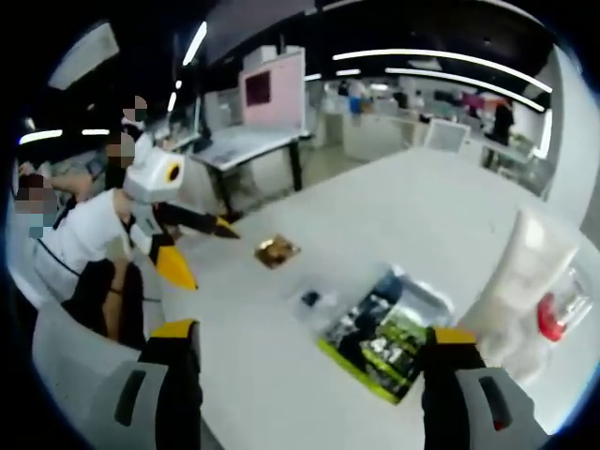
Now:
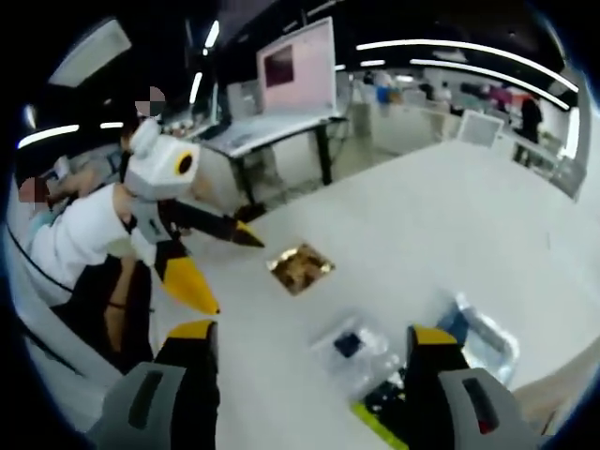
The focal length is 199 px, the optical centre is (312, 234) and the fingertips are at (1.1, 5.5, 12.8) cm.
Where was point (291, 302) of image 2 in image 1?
[267, 274]
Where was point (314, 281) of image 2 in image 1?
[285, 260]
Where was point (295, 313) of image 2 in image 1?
[270, 282]
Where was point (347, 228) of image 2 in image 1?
[312, 223]
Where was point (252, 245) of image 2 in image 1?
[231, 237]
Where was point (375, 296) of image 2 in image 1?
[331, 268]
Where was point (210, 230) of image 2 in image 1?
[195, 226]
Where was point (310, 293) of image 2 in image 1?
[283, 268]
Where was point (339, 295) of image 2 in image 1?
[305, 268]
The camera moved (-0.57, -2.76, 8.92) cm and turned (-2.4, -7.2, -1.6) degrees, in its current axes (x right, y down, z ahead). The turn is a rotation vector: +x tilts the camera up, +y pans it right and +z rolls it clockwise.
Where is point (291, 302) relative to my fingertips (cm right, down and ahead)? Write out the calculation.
Same point in image 1: (267, 274)
Lens distortion: small
With the camera's turn undone = (267, 274) rotated by (2.4, 7.2, 1.6) degrees = (292, 264)
Shift in y = 264 − 302 = -38 px
Pixels from centre = 264 − 234 = 30 px
Depth = (focal length × move down − pixels from centre × move ahead) / shift = (199 × (-2.76) − 30 × 8.92) / (-38) = (-549.24 − 267.6) / (-38) = -816.84 / (-38) = 21.5 cm
Right of the camera ≈ -2.4 cm
Down from the camera ≈ 7.7 cm
Offset = (right, down, depth) − fingertips = (-2.4, 7.7, 21.5) − (1.1, 5.5, 12.8) = (-3.5, 2.2, 8.7) cm
Between the fingers? no
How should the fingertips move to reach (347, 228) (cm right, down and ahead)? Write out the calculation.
Same point in image 1: (312, 223)
Lens distortion: small
With the camera's turn undone = (312, 223) rotated by (2.4, 7.2, 1.6) degrees = (338, 215)
Shift in y = 215 − 228 = -13 px
Pixels from centre = 215 − 234 = -19 px
Depth = (focal length × move down − pixels from centre × move ahead) / shift = (199 × (-2.76) − (-19) × 8.92) / (-13) = (-549.24 − (-169.48)) / (-13) = -379.76 / (-13) = 29.2 cm
Right of the camera = (x − centre x) × depth / focal length = (347 − 312) × 29.2 / 199 = 5.1 cm
Down from the camera = (y − centre y) × depth / focal length = (228 − 234) × 29.2 / 199 = -0.9 cm
Offset = (right, down, depth) − fingertips = (5.1, -0.9, 29.2) − (1.1, 5.5, 12.8) = (4.0, -6.4, 16.4) cm
Between the fingers? no
